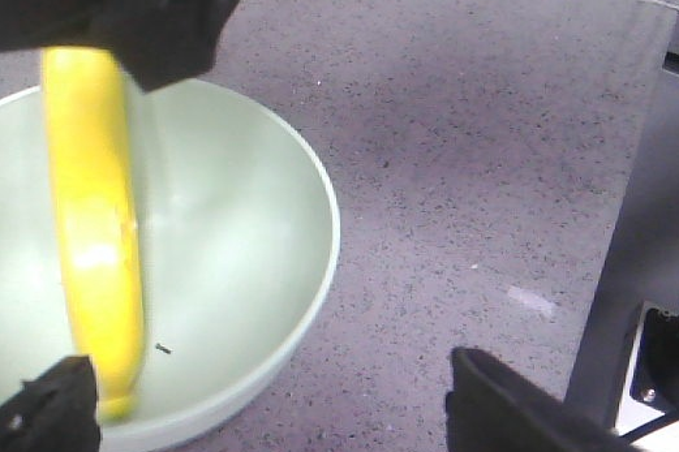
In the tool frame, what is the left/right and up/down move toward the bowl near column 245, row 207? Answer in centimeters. Left by 1.0 centimeters, down by 3.1 centimeters.
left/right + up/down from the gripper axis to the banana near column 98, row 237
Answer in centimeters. Left by 7.9 centimeters, down by 3.2 centimeters.
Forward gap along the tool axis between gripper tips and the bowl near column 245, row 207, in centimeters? 23.6 centimeters.
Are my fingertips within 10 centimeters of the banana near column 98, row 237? Nope.
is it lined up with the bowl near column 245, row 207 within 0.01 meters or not Nope.
